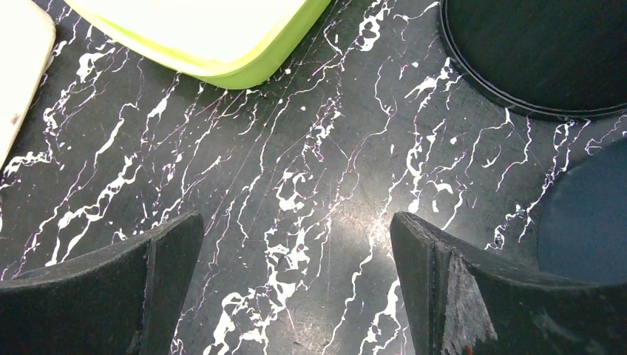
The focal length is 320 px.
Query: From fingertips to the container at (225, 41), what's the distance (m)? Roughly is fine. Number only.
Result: 0.18
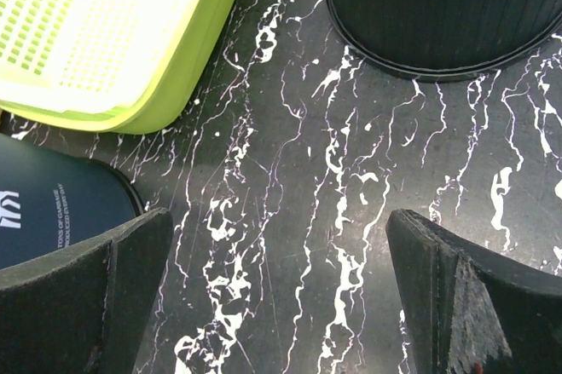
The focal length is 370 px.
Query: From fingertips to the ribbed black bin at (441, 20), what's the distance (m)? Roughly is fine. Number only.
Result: 0.21
